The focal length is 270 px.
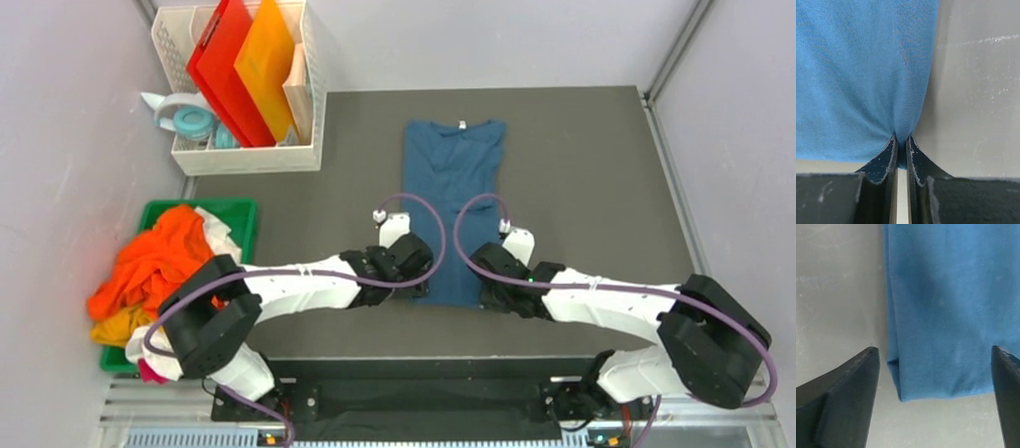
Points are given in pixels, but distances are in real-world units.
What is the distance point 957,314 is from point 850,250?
0.066 metres

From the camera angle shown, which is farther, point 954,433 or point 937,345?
point 954,433

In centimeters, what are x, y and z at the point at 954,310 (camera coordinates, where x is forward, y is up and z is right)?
(14.3, 1.3, 2.5)

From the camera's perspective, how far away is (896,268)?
0.429 ft

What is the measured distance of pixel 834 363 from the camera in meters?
0.163

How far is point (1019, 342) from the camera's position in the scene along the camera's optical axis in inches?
6.08

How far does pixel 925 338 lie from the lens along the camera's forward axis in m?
0.147

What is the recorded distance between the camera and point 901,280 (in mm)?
133

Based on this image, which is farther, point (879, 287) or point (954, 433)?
point (954, 433)

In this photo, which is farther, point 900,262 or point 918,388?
point 918,388

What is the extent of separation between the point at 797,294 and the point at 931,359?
79mm

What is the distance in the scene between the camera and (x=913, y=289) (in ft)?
0.448

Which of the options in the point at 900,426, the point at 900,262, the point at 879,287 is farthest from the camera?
the point at 900,426

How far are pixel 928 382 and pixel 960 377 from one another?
19 millimetres

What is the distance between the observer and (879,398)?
17.4 cm

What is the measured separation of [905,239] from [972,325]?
5.7 centimetres

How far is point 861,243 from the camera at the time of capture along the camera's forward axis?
142 millimetres

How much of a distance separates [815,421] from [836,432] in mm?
18

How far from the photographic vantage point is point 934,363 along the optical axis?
0.500 feet

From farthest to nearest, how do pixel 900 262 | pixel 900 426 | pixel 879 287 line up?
pixel 900 426
pixel 879 287
pixel 900 262

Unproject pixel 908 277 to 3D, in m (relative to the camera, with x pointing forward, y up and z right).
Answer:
(0.134, 0.029, 0.000)

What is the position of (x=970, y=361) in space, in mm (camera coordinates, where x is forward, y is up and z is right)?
(155, -15, 36)
